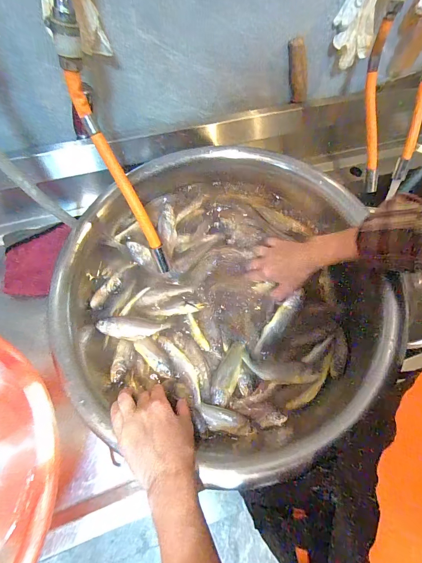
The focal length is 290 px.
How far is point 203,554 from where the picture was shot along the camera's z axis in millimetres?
254

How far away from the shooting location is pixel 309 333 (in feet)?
1.59

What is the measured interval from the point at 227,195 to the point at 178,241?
132mm

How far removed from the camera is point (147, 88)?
1.698ft

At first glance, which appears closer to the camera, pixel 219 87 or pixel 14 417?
pixel 14 417

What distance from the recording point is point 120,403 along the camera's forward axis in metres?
0.38

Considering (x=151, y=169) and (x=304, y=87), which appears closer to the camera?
(x=151, y=169)

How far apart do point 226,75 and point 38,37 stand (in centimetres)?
30.8

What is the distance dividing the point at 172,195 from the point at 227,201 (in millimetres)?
107

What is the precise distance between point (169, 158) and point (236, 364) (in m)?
0.38

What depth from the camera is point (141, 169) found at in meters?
0.53

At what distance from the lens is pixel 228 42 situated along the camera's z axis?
1.660 ft

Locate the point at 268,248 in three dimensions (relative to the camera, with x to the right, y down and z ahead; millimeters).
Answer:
(104, -60, 531)

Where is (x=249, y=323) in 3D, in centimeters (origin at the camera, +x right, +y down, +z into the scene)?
(6.6, 7.2, 50.5)

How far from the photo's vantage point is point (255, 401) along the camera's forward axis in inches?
17.99

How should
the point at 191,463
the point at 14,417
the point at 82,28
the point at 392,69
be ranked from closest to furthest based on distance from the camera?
the point at 191,463 → the point at 82,28 → the point at 14,417 → the point at 392,69

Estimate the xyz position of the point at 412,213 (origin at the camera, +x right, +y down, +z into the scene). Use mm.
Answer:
(242, -81, 354)

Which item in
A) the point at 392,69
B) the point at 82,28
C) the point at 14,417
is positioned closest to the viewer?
the point at 82,28

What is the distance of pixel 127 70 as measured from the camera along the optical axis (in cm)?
48.3

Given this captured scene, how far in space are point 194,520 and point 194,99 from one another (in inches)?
25.27

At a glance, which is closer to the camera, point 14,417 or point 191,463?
point 191,463

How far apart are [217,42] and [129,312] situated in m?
0.48

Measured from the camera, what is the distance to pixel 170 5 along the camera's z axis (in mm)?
433
